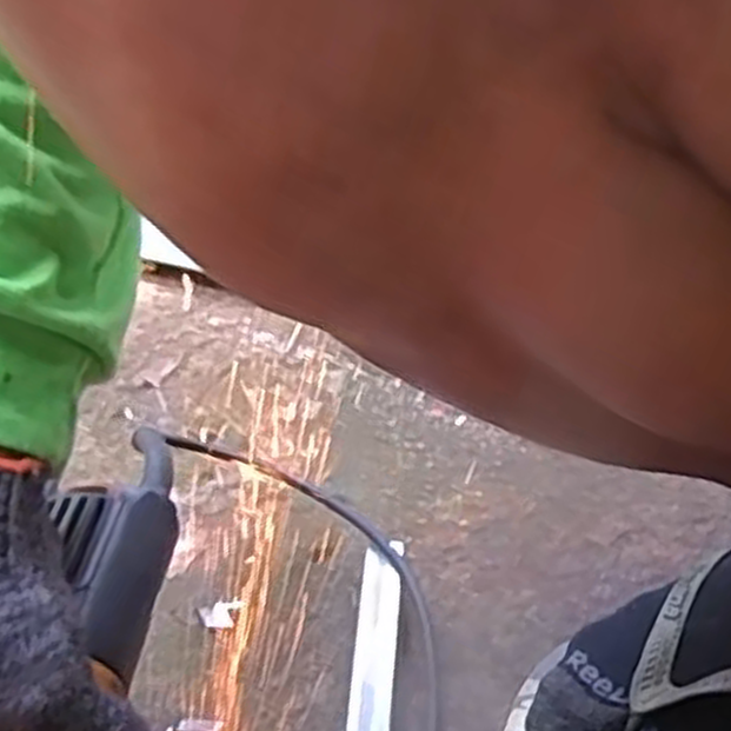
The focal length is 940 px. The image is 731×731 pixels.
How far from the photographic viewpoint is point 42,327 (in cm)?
34.7

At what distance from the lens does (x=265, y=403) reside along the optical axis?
0.66 meters

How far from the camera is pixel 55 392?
0.35 meters

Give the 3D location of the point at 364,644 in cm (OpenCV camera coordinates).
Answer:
(0.0, 13.4, 44.1)

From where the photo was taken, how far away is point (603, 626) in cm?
40.6

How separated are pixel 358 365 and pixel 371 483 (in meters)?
0.12

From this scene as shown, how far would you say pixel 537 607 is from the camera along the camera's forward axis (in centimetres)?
46.6

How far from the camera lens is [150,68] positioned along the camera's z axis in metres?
0.14

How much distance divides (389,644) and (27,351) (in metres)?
0.20

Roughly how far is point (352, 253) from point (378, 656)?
0.31 meters

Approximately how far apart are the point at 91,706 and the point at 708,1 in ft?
0.88

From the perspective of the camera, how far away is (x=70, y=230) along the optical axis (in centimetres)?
36.0

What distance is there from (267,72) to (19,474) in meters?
0.23

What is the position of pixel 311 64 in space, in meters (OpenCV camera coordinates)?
(-0.005, -0.037, 0.135)

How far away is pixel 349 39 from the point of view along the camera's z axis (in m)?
0.13

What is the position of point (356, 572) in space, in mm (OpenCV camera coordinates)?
(-4, 115, 511)

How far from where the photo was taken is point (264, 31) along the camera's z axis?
0.13 metres
